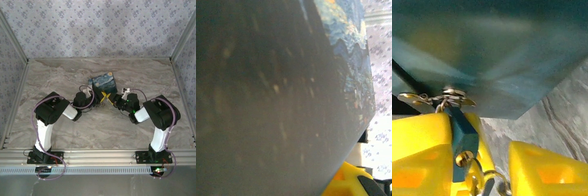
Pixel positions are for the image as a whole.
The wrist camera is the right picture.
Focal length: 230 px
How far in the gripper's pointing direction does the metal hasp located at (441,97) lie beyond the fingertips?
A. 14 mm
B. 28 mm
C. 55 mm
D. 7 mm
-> B
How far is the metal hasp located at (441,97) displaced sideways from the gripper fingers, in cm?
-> 1.9 cm to the left.
